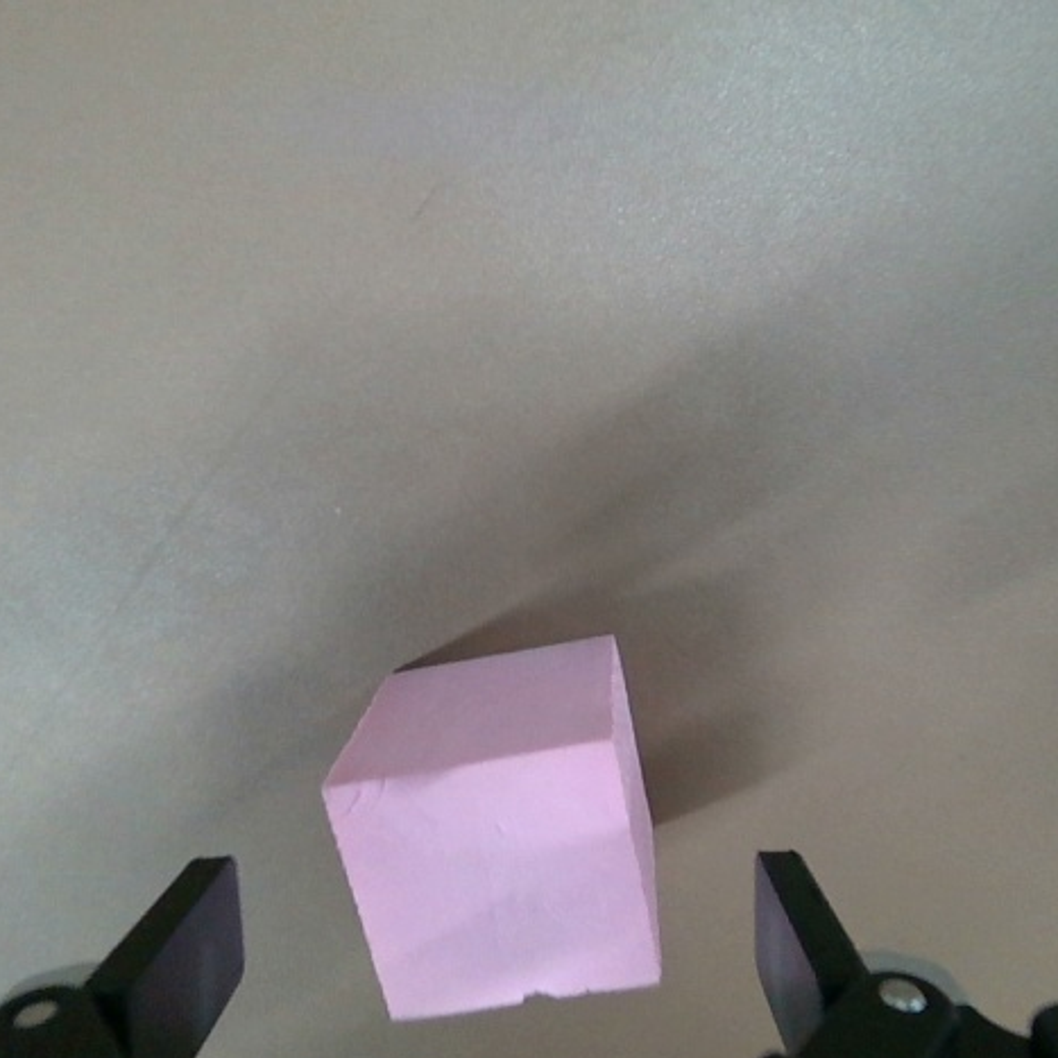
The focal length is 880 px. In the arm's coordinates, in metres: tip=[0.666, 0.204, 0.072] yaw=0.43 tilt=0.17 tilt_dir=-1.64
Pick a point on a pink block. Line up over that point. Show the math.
Pink block: pixel (497, 828)
Where the gripper would land: (507, 835)
Offset right in the picture: about -0.001 m
Offset up in the picture: about 0.002 m
Picture right, in the arm's axes = (cos(yaw), sin(yaw)) = (cos(0.43), sin(0.43)) = (0.909, 0.417)
Picture up, in the arm's axes = (-sin(yaw), cos(yaw)) = (-0.417, 0.909)
Move = offset right * picture right + offset up * picture up = -0.001 * (0.909, 0.417) + 0.002 * (-0.417, 0.909) = (-0.002, 0.001) m
New position = tip + move = (0.666, 0.204) + (-0.002, 0.001) = (0.664, 0.205) m
Distance to move = sqrt((-0.002)^2 + 0.001^2) = 0.002 m
Lined up before the move (within 0.02 m)? 0.002 < 0.02, so yes
